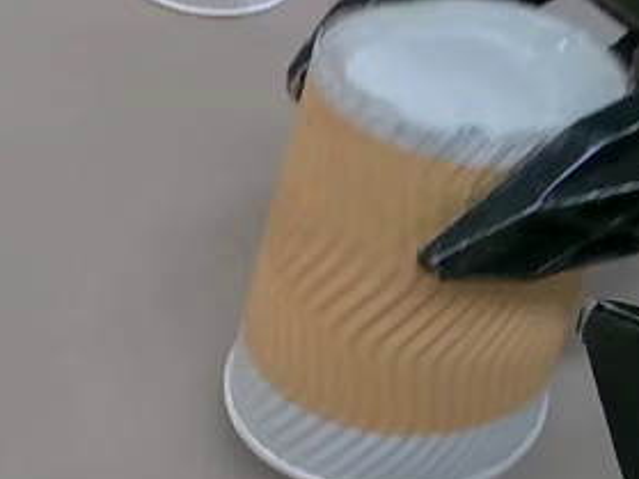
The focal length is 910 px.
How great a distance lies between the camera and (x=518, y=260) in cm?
14.4

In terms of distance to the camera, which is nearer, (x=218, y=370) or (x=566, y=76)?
(x=566, y=76)

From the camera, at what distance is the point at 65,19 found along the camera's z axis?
293 mm

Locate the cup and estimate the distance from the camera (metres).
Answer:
(399,273), 0.158 metres

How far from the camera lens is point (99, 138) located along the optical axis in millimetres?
262

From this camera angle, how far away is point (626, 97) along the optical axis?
14.4 centimetres

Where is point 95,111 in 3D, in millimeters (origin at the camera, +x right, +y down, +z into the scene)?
(-68, -39, 269)

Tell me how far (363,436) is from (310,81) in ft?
0.234

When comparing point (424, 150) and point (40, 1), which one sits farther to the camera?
point (40, 1)

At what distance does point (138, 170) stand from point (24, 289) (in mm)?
51

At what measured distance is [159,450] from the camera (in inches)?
7.94

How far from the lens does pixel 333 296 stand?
16.8cm

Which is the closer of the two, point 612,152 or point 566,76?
point 612,152

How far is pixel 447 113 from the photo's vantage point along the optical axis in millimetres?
148

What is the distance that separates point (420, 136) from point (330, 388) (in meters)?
0.057

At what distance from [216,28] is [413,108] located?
17.0cm

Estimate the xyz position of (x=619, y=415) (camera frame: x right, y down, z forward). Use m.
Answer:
(0.031, 0.018, 0.097)

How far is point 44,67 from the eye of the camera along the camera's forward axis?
0.909ft
